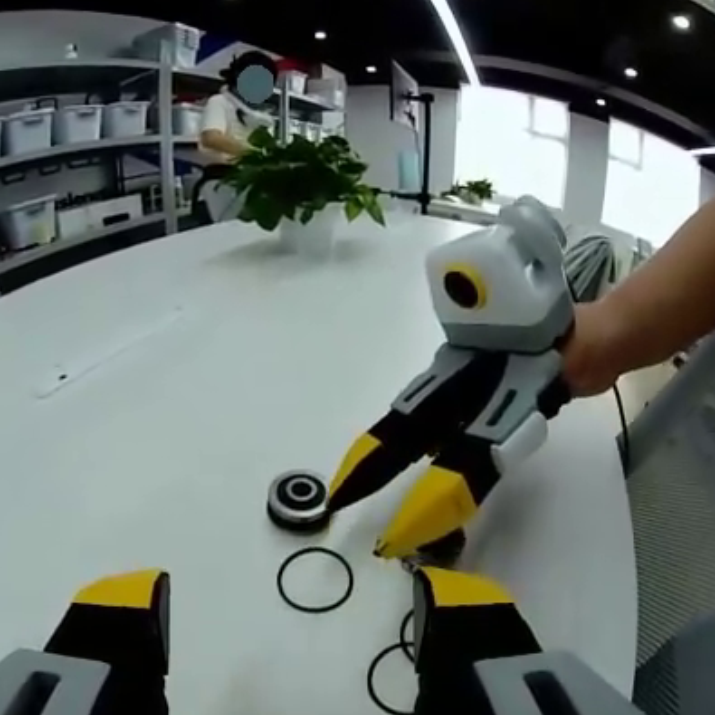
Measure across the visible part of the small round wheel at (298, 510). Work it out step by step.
Physical size ≈ 4.0 cm
Edges: (298, 471), (298, 533)
Apparent size = 533 - 471 = 62 px
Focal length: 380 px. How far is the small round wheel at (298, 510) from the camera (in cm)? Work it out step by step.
Depth = focal length · physical size / apparent size = 380 · 4.0 / 62 = 24.5 cm
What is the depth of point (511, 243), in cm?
16.4
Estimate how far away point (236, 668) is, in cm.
15.8
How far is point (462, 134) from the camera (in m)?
4.12
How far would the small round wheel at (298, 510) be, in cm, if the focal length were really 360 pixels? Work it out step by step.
Depth = focal length · physical size / apparent size = 360 · 4.0 / 62 = 23.2 cm
